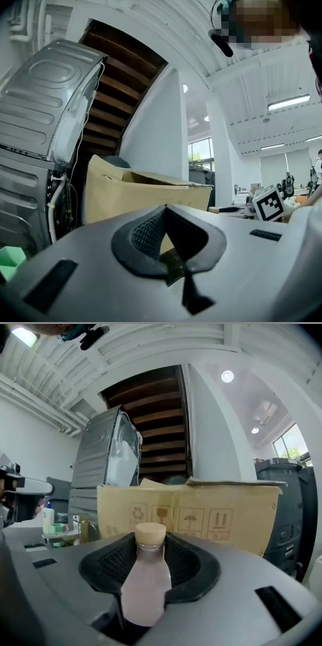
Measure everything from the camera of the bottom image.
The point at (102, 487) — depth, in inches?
About 10.4 inches from the camera.
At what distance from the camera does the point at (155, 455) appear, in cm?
200.5 centimetres from the camera.
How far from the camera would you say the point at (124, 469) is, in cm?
Around 77.2 centimetres.
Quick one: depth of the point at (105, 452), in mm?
The point at (105, 452) sits about 650 millimetres away.
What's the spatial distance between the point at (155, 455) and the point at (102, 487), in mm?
Somewhere around 1856 millimetres.
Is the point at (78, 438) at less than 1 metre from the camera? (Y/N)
N
